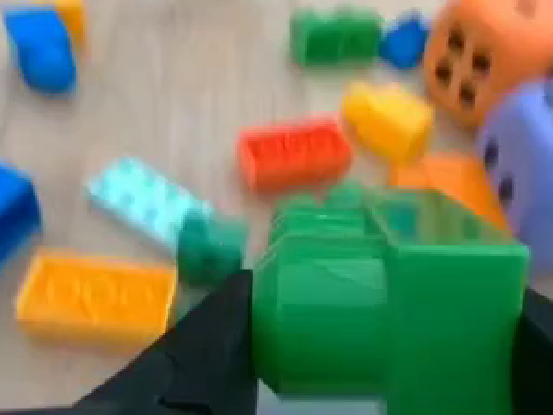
I need the width of the orange block located at column 93, row 301. Give it in mm.
=> 38 mm
What would the orange block located at column 93, row 301 measure tip to tip? Give it in mm.
=> 64 mm
Checking: how far is the orange die located at column 507, row 37 from the orange block located at column 93, row 301? Give it in mm.
=> 286 mm
What's farther from the viewpoint: the orange die located at column 507, row 37 or the orange block located at column 93, row 301?
=> The orange die
